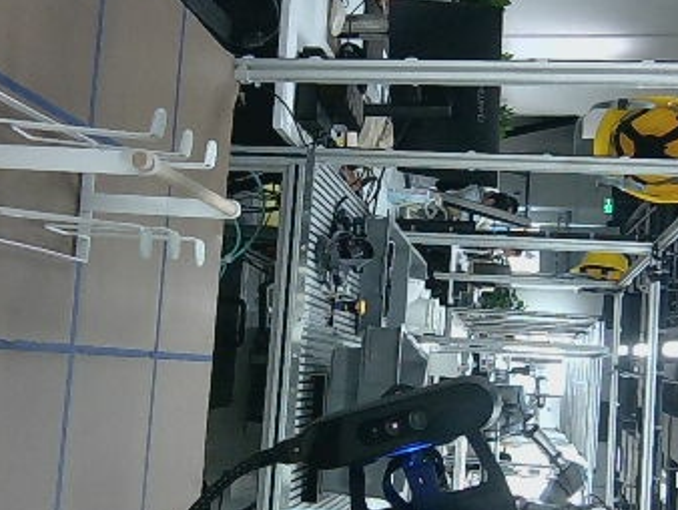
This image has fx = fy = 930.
Report the depth value at the point at (x=307, y=123).
About 2.21m
How far into the scene is the point at (x=123, y=35), counting from the camera?
About 1.10m
Range to the point at (x=201, y=89)?
About 1.36m
Which is at less depth: the point at (x=291, y=280) or the point at (x=197, y=33)?
The point at (x=197, y=33)
what depth is the point at (x=321, y=137) at
About 2.28m
I want to know how far the point at (x=197, y=63) is from the camera.
About 1.34m
